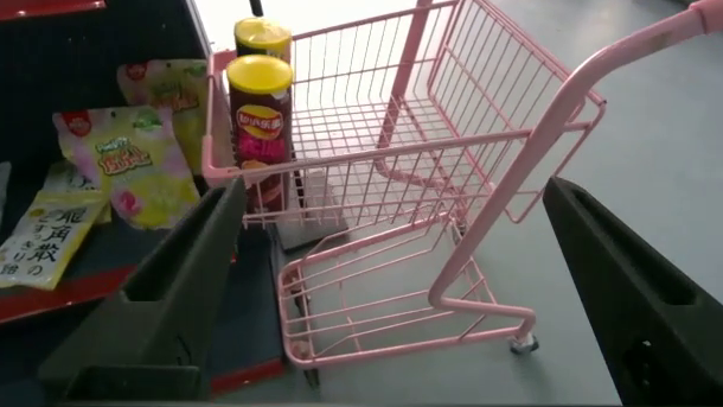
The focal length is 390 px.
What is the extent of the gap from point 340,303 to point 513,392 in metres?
0.510

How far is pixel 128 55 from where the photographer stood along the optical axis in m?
0.665

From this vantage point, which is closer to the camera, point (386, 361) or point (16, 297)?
point (16, 297)

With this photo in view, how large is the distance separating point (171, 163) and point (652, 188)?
5.452 feet

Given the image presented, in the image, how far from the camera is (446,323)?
1.078m

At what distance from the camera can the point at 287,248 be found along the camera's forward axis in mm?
1223

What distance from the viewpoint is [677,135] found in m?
1.664

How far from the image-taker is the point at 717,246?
1.310 m

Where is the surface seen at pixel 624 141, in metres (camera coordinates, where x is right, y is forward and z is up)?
(1.119, 1.644, 0.263)

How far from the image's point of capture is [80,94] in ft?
2.266

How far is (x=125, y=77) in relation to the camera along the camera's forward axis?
25.81 inches

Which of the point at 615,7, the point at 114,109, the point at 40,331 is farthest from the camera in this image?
the point at 615,7

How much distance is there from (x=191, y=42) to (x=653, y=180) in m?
1.665

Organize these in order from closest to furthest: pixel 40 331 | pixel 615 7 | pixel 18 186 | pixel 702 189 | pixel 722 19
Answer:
pixel 722 19
pixel 18 186
pixel 40 331
pixel 702 189
pixel 615 7

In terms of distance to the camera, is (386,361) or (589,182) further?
(589,182)

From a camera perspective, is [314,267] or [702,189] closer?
[314,267]

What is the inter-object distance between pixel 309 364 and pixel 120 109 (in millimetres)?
646

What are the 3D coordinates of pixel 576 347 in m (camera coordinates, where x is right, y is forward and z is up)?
(0.596, 1.073, -0.398)

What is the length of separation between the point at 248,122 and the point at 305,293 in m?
0.665

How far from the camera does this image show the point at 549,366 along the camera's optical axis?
1044mm

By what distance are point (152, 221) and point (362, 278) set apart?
67.4 cm

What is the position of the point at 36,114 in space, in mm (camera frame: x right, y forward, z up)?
(-581, 694, 159)

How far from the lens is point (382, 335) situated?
105.9 cm
